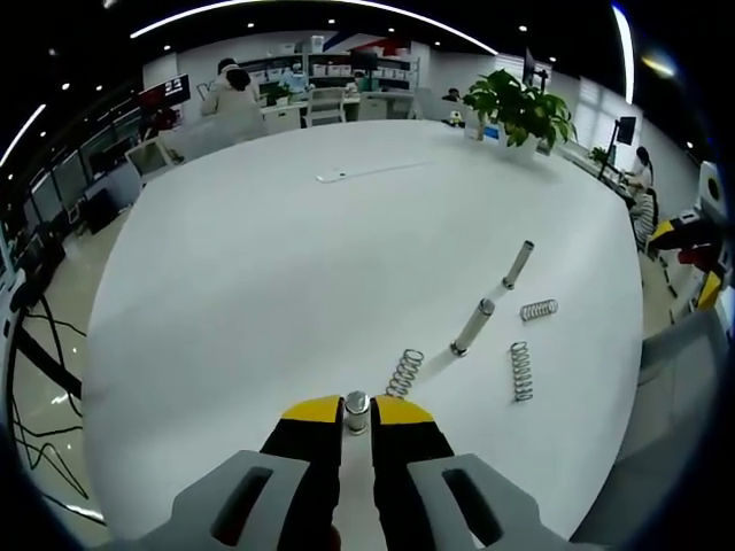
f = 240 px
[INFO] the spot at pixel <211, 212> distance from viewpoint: 344mm
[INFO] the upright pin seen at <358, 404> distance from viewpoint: 102mm
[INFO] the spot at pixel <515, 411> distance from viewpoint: 145mm
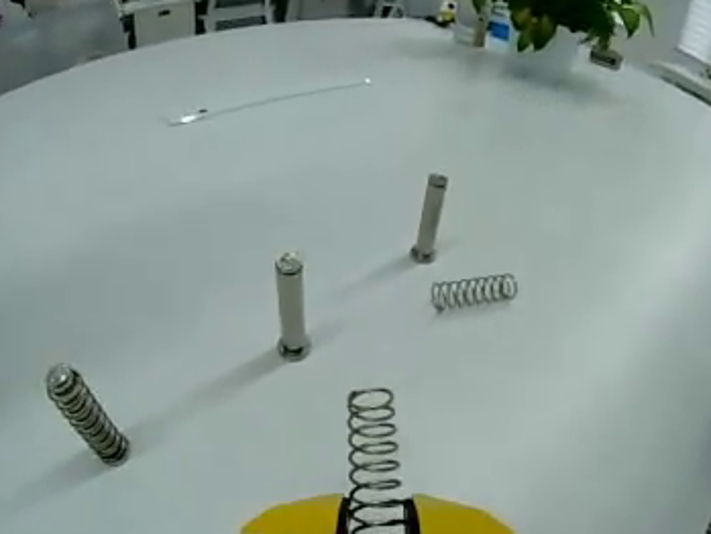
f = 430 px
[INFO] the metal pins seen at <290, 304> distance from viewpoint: 189mm
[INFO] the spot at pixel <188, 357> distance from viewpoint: 207mm
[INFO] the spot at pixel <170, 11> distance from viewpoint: 2261mm
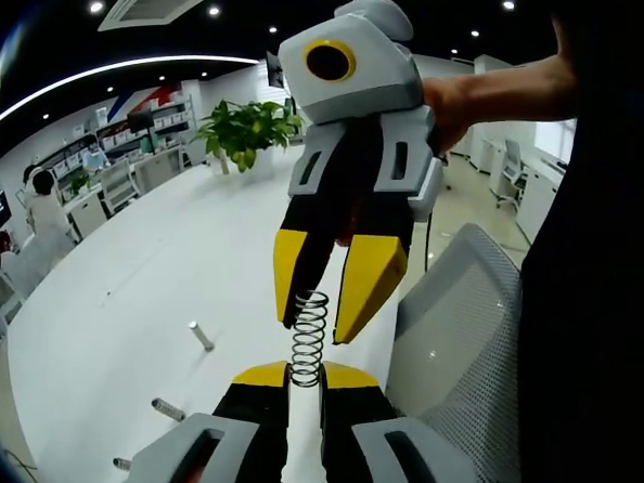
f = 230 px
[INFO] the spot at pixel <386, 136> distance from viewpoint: 114mm
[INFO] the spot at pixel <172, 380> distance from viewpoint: 220mm
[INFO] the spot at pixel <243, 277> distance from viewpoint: 394mm
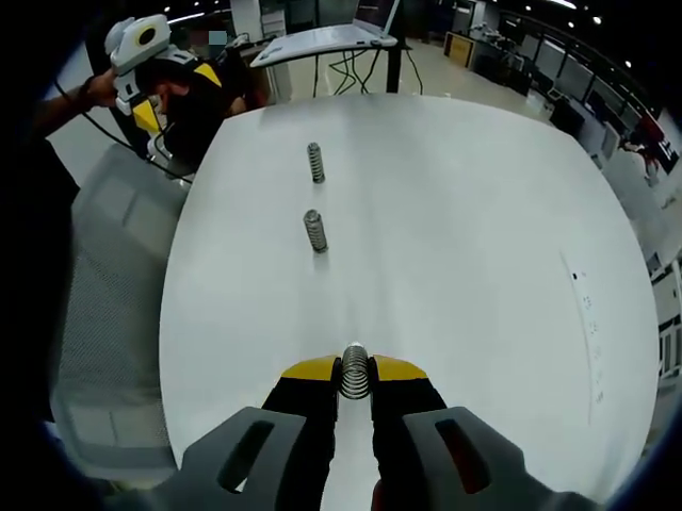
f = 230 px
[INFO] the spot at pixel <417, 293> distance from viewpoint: 215mm
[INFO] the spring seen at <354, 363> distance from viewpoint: 115mm
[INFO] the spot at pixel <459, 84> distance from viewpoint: 2216mm
